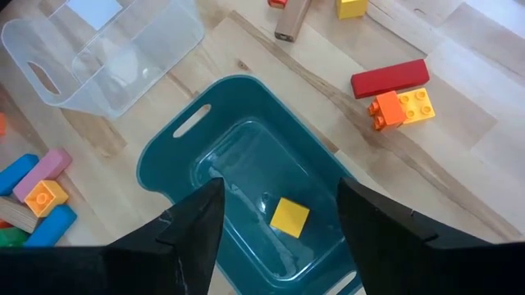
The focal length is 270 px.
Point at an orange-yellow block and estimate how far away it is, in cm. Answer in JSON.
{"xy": [403, 104], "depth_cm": 27.0}
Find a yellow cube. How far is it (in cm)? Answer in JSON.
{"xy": [289, 215], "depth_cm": 25.7}
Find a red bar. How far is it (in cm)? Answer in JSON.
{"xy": [390, 77], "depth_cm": 28.4}
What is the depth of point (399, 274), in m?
0.07
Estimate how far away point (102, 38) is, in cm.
37.6
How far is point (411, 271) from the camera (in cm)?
6.3
